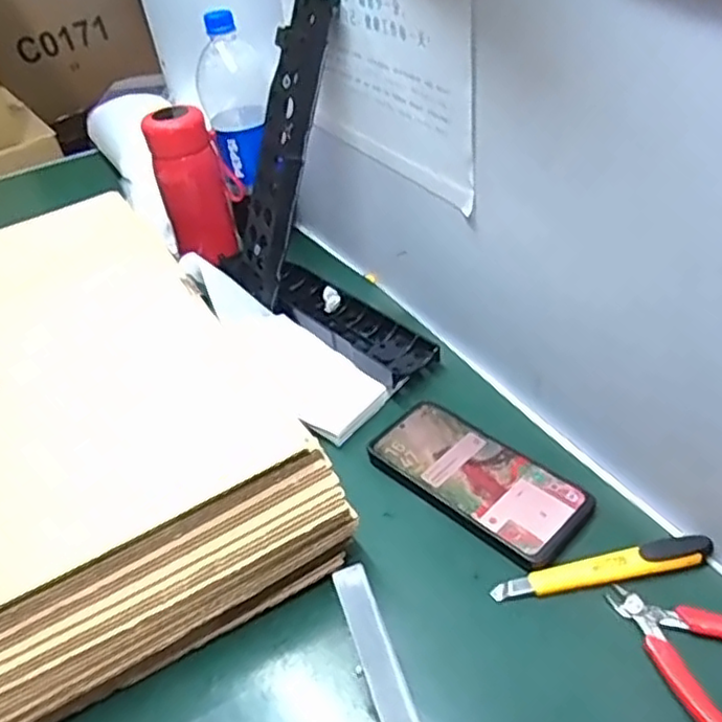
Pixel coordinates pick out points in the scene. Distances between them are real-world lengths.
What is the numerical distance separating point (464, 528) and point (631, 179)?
0.261m

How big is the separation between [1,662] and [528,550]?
33.1 centimetres

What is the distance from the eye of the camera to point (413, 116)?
0.553 meters

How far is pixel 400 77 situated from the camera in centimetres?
54.6

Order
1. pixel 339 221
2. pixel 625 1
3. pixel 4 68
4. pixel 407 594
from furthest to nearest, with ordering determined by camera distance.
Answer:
pixel 4 68, pixel 339 221, pixel 407 594, pixel 625 1

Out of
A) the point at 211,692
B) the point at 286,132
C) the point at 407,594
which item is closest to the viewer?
the point at 211,692

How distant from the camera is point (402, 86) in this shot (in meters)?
0.548

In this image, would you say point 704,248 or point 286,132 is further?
point 286,132

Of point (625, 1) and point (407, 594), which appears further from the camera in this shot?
point (407, 594)

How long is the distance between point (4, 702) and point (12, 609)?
0.162ft

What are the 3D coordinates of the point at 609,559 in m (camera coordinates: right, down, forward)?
(0.165, 0.131, 0.455)

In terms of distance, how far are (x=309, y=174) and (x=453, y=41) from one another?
33.7cm

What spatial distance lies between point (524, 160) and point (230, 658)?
1.227 ft

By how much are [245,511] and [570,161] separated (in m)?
0.294

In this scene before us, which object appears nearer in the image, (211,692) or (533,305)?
(211,692)

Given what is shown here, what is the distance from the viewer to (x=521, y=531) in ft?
1.573

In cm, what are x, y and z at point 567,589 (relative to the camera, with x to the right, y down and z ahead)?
(13.6, 15.0, 45.1)

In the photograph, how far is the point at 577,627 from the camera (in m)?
0.434

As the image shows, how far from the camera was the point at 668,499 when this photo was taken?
0.484 m

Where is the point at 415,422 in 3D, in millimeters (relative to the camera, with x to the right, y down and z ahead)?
(46, 51, 569)

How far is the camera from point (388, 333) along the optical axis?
64.8 centimetres

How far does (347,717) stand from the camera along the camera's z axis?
40.5cm

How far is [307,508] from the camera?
44.4 cm
